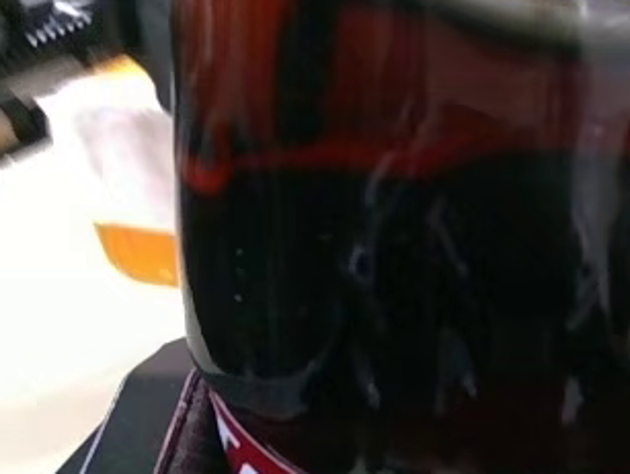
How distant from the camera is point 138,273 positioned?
377 mm

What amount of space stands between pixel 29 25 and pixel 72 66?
0.046 ft

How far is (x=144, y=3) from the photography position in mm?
159

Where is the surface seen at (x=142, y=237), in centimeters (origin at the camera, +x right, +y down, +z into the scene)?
(-7.4, 0.0, 35.8)

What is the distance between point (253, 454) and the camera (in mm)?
65

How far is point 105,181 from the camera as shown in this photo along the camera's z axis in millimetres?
344

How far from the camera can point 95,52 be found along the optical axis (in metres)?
0.169

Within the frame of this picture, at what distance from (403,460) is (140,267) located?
329 mm

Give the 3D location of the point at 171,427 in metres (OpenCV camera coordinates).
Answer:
(-0.012, 0.016, 0.069)

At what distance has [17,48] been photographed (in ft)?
0.530

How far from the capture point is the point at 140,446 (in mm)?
67

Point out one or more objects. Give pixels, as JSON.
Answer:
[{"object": "held cola bottle", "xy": [479, 325]}]

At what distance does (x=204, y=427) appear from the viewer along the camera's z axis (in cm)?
7.1
